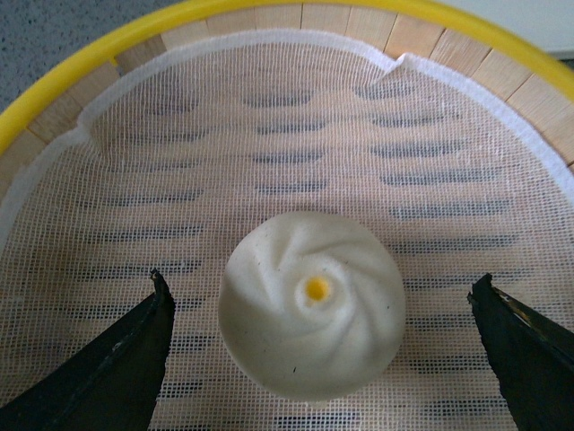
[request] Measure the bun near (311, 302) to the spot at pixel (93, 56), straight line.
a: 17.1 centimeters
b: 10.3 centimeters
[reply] b
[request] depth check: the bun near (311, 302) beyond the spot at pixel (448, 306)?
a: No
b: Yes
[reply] a
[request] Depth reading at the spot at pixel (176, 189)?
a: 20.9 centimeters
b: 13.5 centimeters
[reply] b
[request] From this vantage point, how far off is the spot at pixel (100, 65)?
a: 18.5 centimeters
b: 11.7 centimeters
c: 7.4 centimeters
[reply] b
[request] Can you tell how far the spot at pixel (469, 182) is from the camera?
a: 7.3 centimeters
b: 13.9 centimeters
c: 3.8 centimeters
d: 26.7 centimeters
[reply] b
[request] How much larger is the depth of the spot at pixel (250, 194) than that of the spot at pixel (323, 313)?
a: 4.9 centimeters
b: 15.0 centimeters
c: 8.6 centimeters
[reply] a
